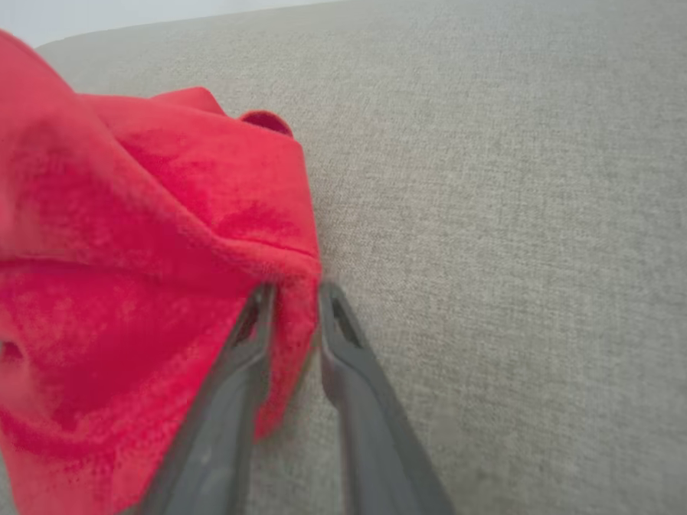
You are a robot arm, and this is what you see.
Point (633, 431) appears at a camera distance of 8.1 cm.
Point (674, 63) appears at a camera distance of 15.0 cm.
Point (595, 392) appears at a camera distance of 8.7 cm.
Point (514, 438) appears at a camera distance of 8.4 cm.
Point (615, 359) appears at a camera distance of 9.0 cm.
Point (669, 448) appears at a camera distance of 7.9 cm.
